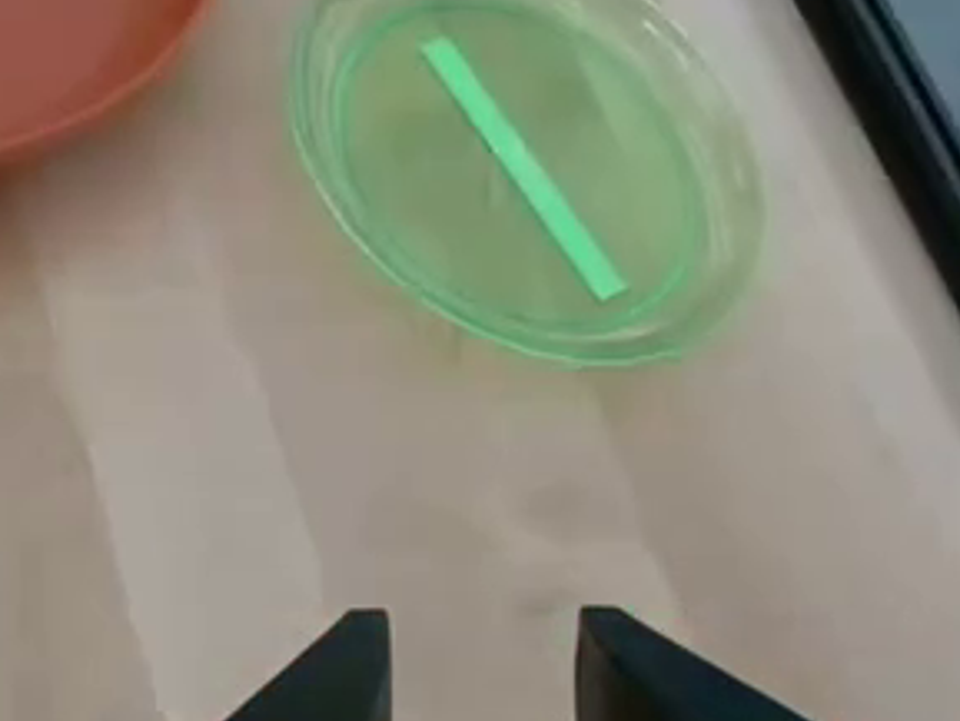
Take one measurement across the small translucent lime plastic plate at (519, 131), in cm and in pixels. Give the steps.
Physical size ≈ 16.0 cm
Edges: (299, 30), (754, 257)
Size in pixels = √((754 − 299)² + (257 − 30)²) = 508 px
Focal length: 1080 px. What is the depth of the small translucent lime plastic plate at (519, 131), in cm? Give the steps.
Distance from the camera = focal length × physical size / size in pixels = 1080 × 16.0 / 508 = 34.0 cm
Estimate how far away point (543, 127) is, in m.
0.338
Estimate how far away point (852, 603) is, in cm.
30.8
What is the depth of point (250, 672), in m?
0.244
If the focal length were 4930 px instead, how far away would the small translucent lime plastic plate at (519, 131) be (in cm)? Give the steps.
Distance from the camera = focal length × physical size / size in pixels = 4930 × 16.0 / 508 = 155.3 cm
